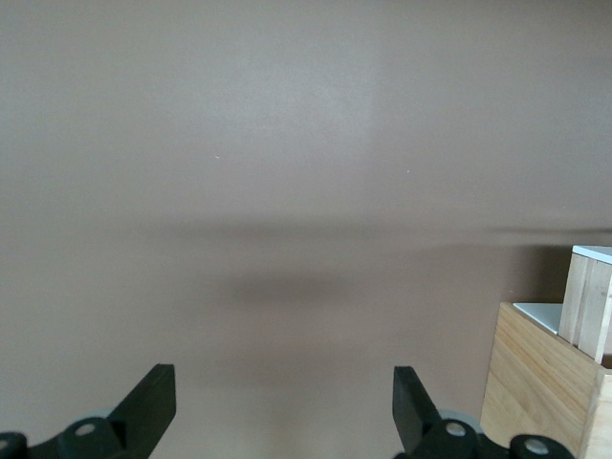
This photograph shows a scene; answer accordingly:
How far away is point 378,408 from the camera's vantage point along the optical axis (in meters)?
0.63

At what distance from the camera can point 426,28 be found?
0.50 metres

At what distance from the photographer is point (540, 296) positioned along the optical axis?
0.60 metres

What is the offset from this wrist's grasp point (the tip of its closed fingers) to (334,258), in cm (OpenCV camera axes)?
(4.9, -2.4, 40.3)

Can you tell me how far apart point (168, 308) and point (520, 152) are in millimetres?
583

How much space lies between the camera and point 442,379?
624mm

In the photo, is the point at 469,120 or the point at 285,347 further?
the point at 285,347

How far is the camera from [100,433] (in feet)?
0.34

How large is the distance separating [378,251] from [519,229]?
8.91 inches

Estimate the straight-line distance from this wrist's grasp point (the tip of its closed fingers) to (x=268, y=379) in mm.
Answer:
477

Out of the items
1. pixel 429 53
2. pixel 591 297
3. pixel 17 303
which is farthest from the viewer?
pixel 17 303

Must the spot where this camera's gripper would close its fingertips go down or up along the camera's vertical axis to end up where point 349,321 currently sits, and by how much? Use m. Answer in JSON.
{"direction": "down", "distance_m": 0.078}

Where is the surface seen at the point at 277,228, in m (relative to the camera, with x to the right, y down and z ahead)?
(-0.046, -0.008, 0.552)

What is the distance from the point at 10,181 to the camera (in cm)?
51.4

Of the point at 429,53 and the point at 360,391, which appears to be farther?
the point at 360,391

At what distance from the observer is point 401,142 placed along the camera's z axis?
0.54 metres

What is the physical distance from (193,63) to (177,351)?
1.404ft

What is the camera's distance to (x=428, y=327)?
60.2cm

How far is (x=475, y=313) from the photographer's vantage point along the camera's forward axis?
602mm

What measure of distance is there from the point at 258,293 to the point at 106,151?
29.6 cm

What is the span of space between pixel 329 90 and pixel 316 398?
19.12 inches

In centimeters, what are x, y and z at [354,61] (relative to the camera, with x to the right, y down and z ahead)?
(6.2, -23.7, 50.8)

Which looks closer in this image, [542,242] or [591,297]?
[591,297]

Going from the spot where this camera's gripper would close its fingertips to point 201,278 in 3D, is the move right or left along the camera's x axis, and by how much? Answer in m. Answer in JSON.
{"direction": "left", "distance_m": 0.153}

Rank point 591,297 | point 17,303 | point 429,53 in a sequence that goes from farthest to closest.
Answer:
1. point 17,303
2. point 429,53
3. point 591,297

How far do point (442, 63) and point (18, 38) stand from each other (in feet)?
1.85

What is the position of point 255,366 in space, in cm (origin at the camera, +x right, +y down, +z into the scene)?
(-8.6, 21.5, 59.8)
